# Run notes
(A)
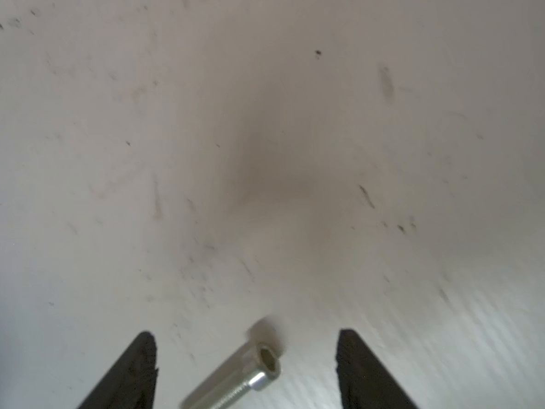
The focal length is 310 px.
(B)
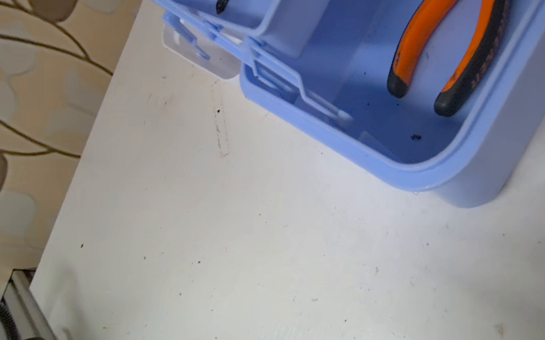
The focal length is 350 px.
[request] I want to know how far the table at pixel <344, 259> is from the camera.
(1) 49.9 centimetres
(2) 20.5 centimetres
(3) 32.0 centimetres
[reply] (2) 20.5 centimetres
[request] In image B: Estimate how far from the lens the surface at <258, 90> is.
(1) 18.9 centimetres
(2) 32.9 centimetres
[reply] (1) 18.9 centimetres
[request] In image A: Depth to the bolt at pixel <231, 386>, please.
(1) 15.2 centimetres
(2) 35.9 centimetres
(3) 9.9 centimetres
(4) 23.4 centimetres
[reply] (1) 15.2 centimetres
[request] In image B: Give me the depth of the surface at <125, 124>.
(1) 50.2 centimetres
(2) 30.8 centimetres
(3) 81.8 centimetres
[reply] (1) 50.2 centimetres
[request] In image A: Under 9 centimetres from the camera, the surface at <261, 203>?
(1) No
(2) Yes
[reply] (1) No
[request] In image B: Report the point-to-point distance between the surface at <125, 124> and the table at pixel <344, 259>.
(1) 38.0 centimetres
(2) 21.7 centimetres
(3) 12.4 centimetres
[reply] (1) 38.0 centimetres
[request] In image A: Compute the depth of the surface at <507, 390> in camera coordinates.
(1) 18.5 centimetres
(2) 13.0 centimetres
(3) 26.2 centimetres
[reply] (2) 13.0 centimetres
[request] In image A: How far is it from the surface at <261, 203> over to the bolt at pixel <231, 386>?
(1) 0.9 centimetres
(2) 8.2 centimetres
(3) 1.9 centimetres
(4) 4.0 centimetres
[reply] (2) 8.2 centimetres
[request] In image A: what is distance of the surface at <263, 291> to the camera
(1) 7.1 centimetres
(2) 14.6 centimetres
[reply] (2) 14.6 centimetres
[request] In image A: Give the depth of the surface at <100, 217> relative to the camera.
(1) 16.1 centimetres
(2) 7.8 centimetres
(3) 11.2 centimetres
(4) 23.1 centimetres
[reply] (1) 16.1 centimetres
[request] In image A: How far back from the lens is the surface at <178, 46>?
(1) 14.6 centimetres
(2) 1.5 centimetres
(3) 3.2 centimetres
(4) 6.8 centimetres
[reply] (1) 14.6 centimetres
